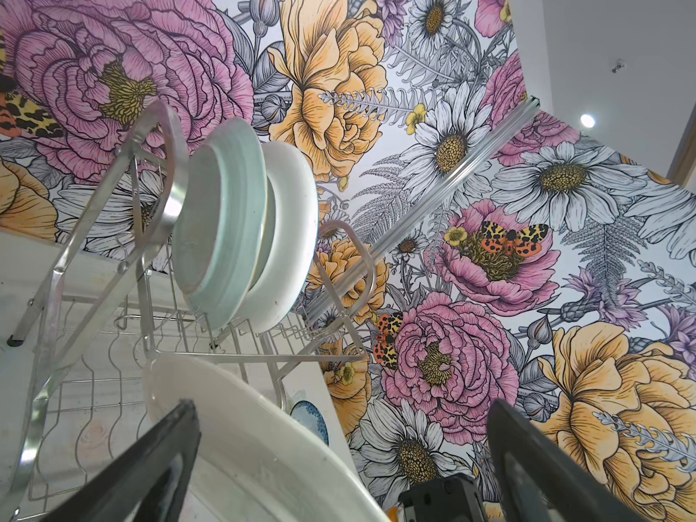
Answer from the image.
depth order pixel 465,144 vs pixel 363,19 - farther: pixel 465,144
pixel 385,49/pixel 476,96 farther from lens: pixel 476,96
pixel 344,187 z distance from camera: 0.770 m
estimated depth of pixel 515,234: 0.767 m
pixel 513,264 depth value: 0.751 m
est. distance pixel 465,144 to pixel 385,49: 0.385 m
